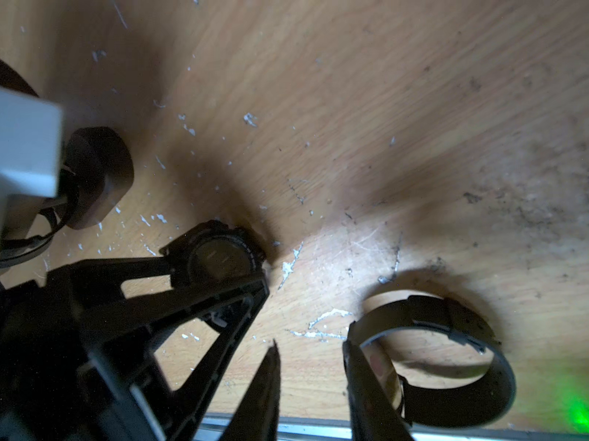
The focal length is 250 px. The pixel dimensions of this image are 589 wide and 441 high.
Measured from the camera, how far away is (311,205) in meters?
0.14

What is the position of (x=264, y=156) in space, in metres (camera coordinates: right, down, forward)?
(-0.016, -0.034, 0.139)

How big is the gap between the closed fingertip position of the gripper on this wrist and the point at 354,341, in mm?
34

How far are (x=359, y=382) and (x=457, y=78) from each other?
0.343ft

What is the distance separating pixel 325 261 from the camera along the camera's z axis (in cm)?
14.3

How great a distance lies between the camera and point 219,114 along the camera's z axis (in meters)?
0.14

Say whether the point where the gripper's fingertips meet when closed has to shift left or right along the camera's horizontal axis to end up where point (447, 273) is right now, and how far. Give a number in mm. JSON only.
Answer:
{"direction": "right", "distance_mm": 66}

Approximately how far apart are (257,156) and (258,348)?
0.15 m

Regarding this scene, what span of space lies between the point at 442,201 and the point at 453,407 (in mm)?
95

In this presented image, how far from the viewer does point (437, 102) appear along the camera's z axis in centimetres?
9.3

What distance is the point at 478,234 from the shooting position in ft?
0.33

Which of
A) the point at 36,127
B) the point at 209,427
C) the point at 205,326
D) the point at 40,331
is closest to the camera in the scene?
the point at 209,427

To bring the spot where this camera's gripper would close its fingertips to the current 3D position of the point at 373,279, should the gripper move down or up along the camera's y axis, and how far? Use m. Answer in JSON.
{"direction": "up", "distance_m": 0.020}

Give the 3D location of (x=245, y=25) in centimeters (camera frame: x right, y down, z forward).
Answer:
(-2.3, -8.8, 11.9)

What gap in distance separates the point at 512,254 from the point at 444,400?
0.252ft

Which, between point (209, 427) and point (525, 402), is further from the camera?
point (525, 402)

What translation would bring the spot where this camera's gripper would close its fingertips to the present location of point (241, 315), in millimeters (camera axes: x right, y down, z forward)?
(-33, -4, 36)

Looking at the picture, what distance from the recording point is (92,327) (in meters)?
0.08

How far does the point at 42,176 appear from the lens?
10.9 centimetres

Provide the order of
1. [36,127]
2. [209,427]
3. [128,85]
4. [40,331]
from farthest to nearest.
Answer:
[128,85]
[36,127]
[40,331]
[209,427]

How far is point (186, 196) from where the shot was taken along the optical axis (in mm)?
183

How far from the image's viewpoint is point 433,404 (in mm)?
122

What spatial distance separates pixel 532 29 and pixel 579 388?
0.14 meters

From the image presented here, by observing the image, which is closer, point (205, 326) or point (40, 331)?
point (40, 331)

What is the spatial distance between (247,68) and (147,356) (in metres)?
0.12

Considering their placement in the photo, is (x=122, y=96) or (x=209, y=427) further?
(x=122, y=96)

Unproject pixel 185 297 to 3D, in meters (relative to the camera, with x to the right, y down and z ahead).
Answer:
(-0.042, 0.028, 0.099)
